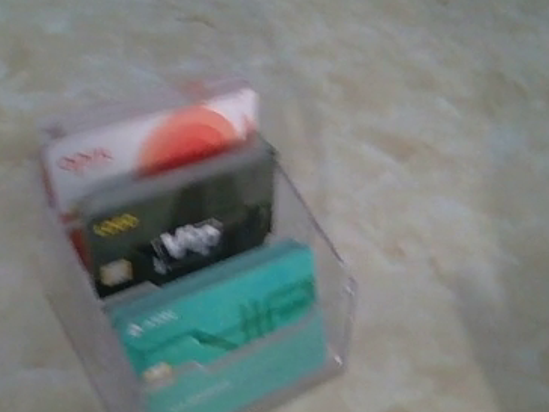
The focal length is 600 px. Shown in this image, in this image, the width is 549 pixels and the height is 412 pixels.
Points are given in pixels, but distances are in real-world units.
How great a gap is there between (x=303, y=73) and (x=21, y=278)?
0.244 meters

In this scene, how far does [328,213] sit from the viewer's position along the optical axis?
0.337 m

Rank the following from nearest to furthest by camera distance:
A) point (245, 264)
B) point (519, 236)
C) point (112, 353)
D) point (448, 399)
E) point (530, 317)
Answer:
point (112, 353), point (245, 264), point (448, 399), point (530, 317), point (519, 236)

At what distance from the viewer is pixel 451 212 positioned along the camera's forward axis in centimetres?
36.5

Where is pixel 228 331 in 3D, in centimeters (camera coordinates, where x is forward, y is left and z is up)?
(22.6, 1.8, -4.8)

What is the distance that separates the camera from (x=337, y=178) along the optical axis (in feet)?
1.174

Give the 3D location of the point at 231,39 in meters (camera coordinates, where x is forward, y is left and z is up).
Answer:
(0.425, 0.031, 0.114)

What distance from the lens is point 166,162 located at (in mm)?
239

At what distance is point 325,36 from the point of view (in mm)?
458

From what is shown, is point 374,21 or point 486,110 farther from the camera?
point 374,21

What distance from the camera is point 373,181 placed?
1.195ft

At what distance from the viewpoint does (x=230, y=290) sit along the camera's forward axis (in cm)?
22.5

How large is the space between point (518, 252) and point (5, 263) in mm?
278

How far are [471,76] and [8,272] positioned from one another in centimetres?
36.3

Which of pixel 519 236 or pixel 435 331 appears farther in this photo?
pixel 519 236

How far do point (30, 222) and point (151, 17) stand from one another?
0.201 m

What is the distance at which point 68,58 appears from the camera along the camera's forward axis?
36.9 cm

